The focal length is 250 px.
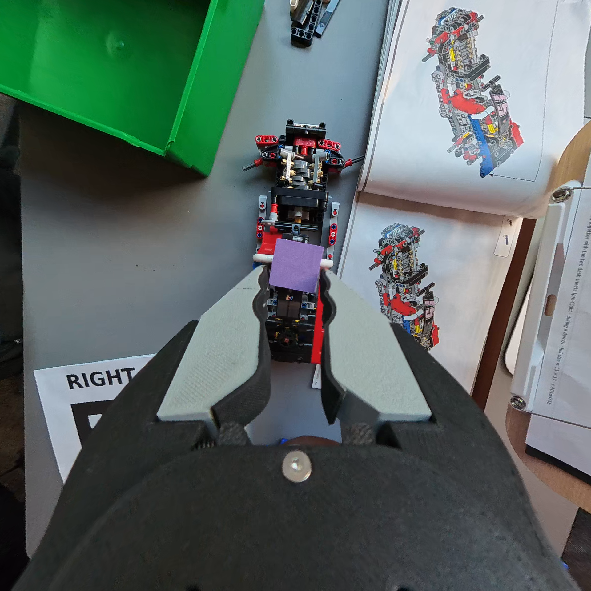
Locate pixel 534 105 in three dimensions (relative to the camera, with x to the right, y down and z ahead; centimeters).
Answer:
(23.1, -18.3, 24.0)

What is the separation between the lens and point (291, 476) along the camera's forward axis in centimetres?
5.0

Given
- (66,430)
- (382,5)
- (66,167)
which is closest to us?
(382,5)

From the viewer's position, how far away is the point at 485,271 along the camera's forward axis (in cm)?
28.8

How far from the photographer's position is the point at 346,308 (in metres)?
0.102

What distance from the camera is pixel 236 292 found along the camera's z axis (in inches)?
4.40

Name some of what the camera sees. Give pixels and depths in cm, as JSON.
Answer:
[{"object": "purple block", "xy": [295, 268], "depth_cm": 13.3}, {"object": "green bin", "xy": [112, 64], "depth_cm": 26.9}, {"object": "grey bench", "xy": [128, 255], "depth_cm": 30.1}, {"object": "brick-built chassis", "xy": [300, 179], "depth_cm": 25.2}, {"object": "printed white sheet", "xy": [80, 400], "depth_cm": 32.7}, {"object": "open instruction booklet", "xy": [448, 128], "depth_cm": 24.2}]

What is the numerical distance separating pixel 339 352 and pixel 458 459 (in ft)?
0.126

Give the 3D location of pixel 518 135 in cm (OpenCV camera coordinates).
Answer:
(21.4, -15.3, 23.7)

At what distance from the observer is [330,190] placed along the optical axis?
0.935 ft

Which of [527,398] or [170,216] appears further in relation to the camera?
[170,216]

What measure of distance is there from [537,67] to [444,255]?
0.194m

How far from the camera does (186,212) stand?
29.2 centimetres

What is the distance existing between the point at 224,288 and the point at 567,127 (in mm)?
383

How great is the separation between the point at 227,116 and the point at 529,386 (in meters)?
0.403

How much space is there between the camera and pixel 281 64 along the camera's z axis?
268 mm

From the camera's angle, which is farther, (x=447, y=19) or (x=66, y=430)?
(x=66, y=430)

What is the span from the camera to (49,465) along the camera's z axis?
34.2 cm
